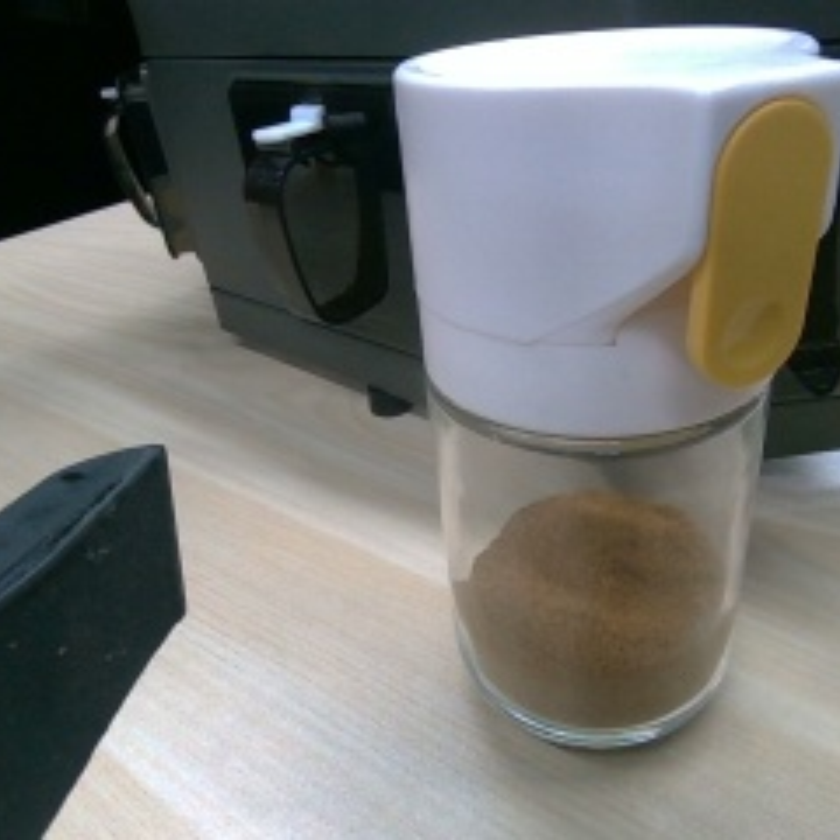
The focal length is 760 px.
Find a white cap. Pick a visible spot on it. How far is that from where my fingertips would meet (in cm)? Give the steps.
Where the fingertips would meet: pixel (528, 464), depth ≈ 11.2 cm
White cap: pixel (596, 323), depth ≈ 10.3 cm
Ahead = object depth − fingertip depth = 10.3 − 11.2 = -0.9 cm
Right of the fingertips ≈ 0.9 cm
Down from the fingertips ≈ -1.9 cm
Distance = √(ahead² + right² + down²) = √((-0.9)² + 0.9² + (-1.9)²) = 2.3 cm
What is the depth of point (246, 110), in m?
0.250
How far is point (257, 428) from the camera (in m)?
0.281
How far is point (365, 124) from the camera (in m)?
0.215
